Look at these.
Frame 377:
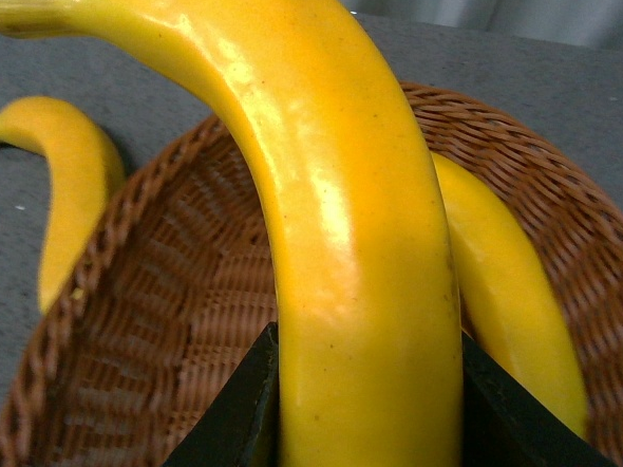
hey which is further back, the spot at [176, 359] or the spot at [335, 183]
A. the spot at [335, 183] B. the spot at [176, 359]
B.
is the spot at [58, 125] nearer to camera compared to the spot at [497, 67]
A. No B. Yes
B.
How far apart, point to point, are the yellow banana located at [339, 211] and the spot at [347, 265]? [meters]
0.009 metres
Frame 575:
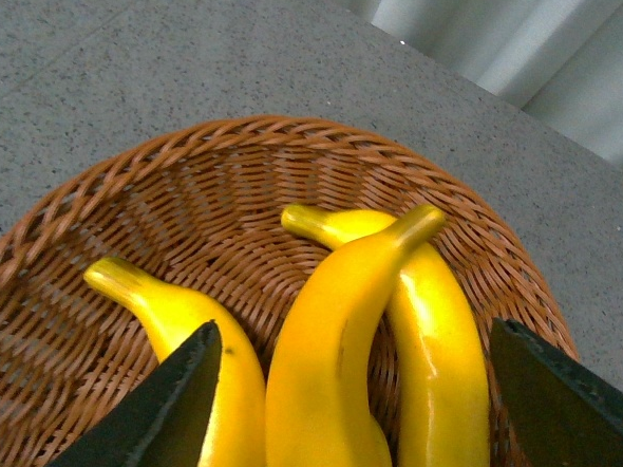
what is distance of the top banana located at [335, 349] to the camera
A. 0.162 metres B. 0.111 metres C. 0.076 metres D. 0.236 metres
A.
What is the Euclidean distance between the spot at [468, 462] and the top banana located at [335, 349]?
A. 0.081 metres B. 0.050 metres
A.
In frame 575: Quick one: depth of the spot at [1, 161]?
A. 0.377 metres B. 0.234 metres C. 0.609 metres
B.
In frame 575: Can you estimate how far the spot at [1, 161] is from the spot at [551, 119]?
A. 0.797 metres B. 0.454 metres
B.
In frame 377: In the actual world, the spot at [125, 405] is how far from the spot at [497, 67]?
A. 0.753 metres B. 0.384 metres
B.
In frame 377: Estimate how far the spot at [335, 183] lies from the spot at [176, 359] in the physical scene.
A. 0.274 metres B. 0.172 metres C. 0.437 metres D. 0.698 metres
B.
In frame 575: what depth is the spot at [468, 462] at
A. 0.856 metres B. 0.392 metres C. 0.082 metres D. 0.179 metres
D.
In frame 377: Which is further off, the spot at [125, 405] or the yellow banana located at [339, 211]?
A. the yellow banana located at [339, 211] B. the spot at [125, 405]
B.
